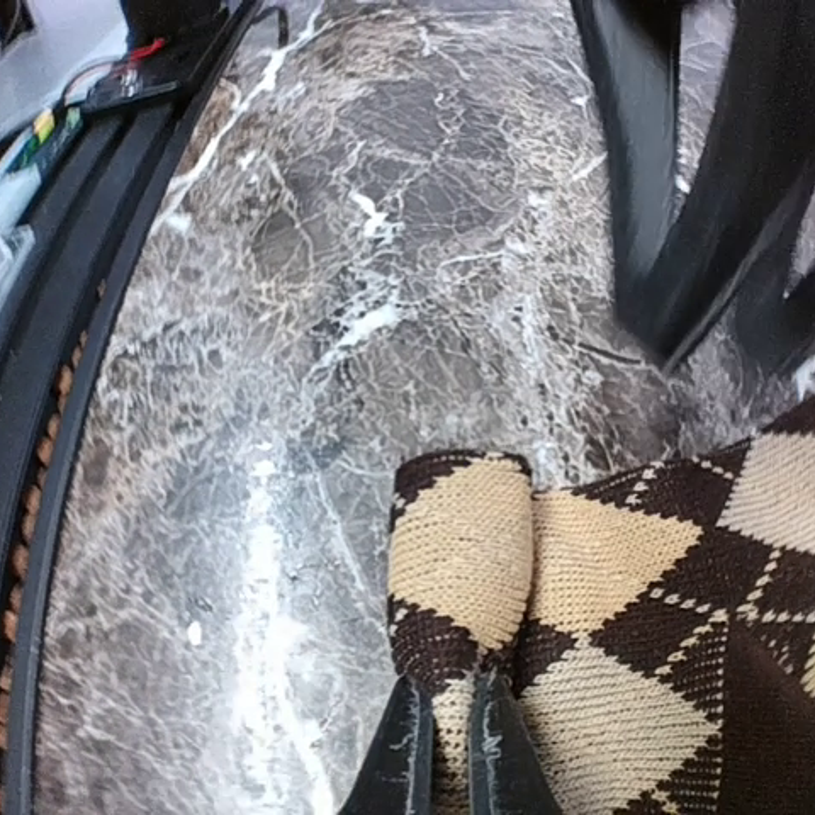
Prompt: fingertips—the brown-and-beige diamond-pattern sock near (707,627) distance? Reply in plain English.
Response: Close to 0.053m.

